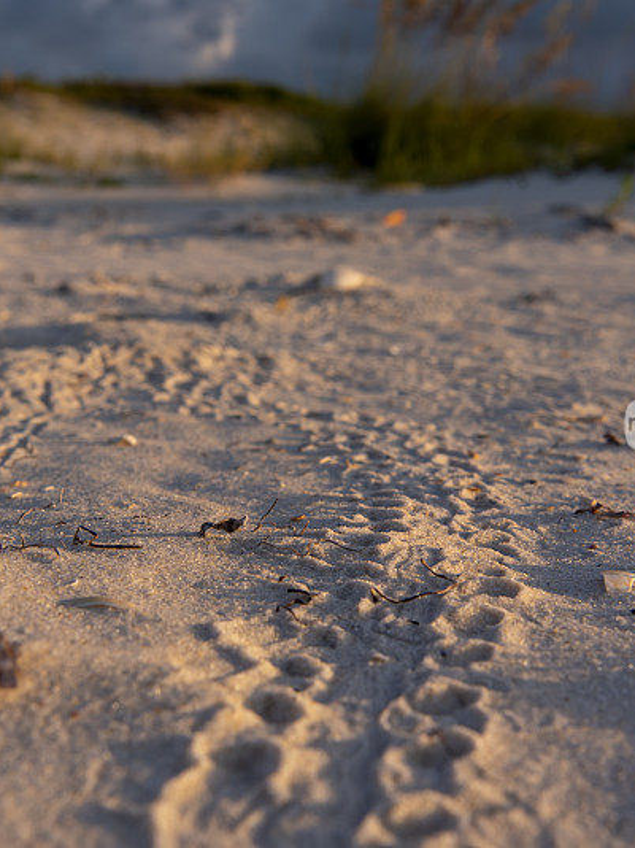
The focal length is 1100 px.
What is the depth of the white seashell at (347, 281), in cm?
144.0
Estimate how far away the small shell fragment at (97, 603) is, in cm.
60.5
